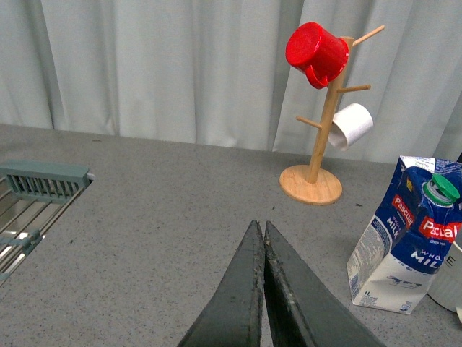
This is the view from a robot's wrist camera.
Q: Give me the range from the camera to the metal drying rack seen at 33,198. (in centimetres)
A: 61.8 cm
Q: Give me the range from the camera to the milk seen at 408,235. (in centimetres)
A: 30.3 cm
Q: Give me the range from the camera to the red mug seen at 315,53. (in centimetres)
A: 40.6 cm
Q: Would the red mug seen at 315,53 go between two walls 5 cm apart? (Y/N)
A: N
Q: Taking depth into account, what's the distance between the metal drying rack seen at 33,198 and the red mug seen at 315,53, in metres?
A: 0.625 m
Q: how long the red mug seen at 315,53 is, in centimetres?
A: 9.4 cm
